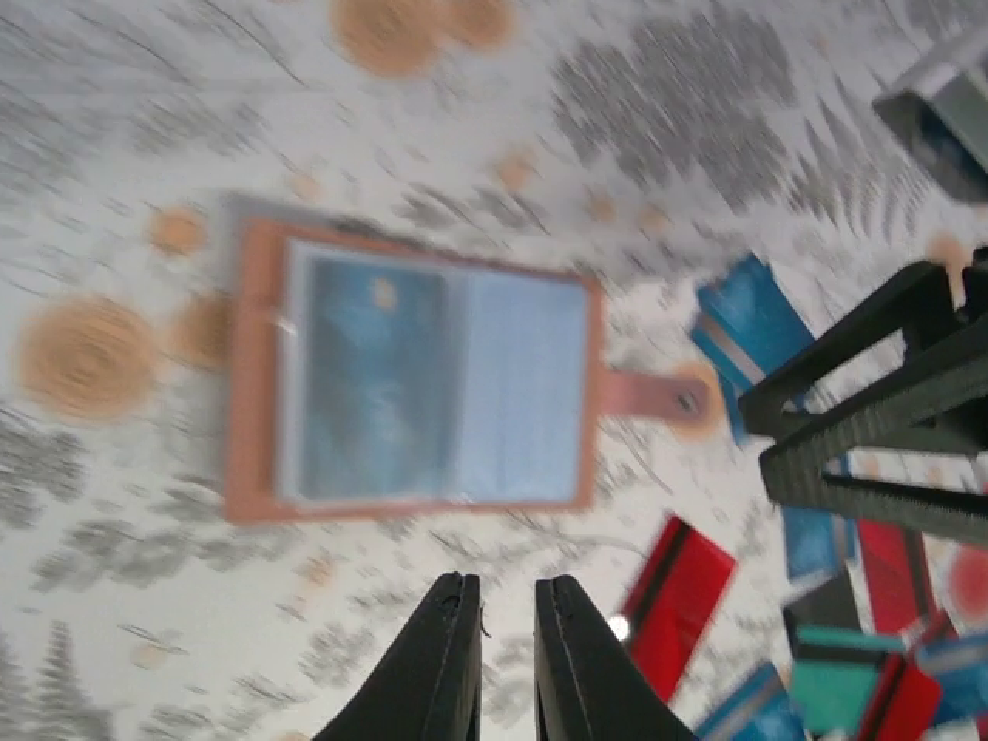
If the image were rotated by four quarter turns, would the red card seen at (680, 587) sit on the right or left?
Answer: right
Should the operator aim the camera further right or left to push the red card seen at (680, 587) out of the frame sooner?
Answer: left
